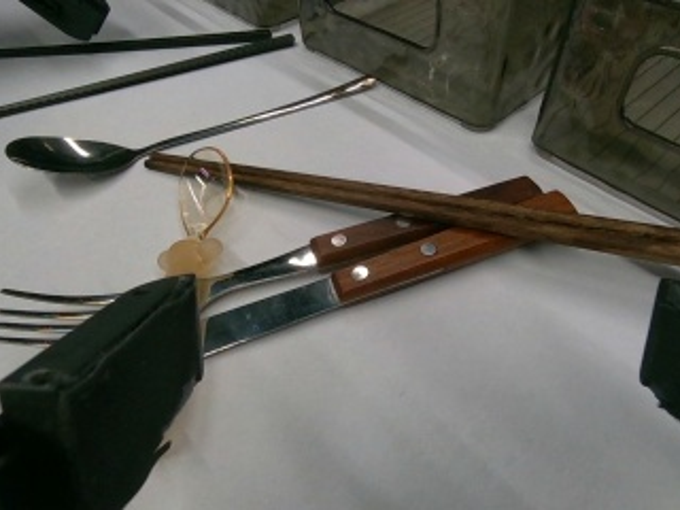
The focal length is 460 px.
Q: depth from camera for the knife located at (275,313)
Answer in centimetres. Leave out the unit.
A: 16.5
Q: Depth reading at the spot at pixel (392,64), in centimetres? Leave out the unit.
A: 24.7
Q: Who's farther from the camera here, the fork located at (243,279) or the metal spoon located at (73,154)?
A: metal spoon
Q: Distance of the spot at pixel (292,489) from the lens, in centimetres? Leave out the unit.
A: 13.0
